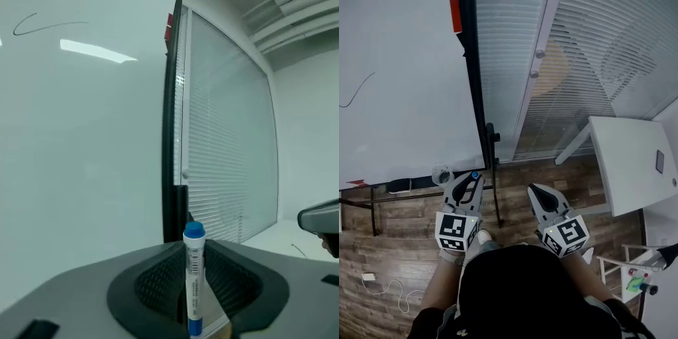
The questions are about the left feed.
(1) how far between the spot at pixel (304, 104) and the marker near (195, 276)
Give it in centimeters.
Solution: About 182.5 centimeters.
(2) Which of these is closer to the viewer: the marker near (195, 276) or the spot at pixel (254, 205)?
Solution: The marker near (195, 276).
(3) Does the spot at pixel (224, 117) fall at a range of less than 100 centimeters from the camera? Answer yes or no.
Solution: Yes.
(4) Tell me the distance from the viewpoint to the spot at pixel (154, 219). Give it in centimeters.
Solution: About 18.8 centimeters.
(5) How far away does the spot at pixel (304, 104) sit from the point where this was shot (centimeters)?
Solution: About 94.8 centimeters.
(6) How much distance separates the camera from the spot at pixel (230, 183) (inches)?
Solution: About 27.7 inches.
